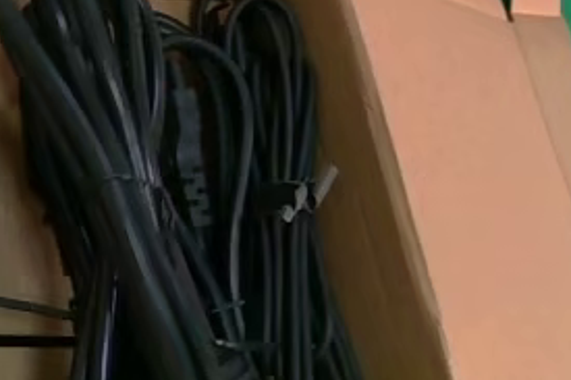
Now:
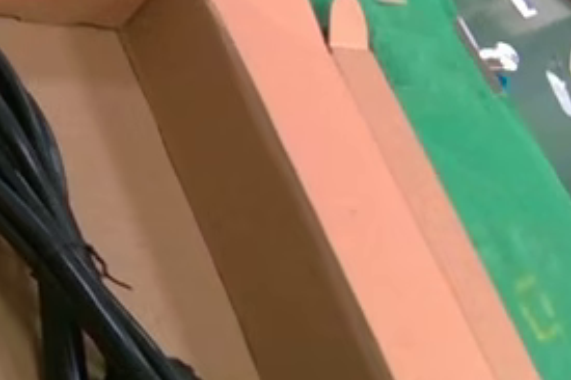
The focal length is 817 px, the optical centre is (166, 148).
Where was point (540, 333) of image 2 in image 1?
out of view
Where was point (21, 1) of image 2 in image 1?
out of view
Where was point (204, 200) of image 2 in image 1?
out of view
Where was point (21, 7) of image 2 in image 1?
out of view
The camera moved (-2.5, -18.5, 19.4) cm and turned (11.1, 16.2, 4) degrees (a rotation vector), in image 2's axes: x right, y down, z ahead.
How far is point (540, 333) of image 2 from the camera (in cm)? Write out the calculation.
In image 1: out of view, so can't triangulate
Estimated depth ≈ 49.5 cm
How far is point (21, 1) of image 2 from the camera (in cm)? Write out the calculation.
In image 1: out of view, so can't triangulate
Estimated depth ≈ 33.4 cm
